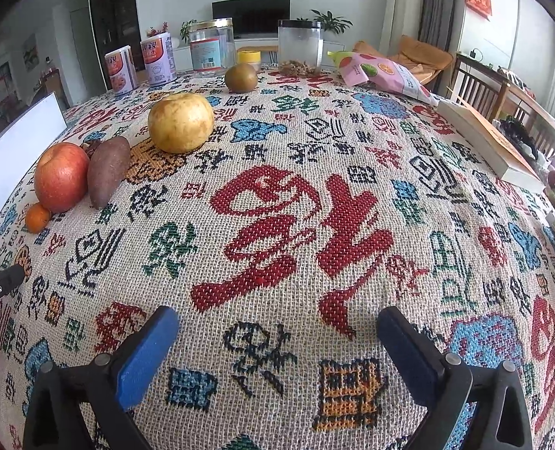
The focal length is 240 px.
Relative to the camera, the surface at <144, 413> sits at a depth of 0.070 m.
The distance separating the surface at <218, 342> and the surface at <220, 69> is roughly 0.469 m.
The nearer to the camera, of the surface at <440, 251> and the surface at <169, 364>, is the surface at <169, 364>.
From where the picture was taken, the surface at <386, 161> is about 0.186 m away.
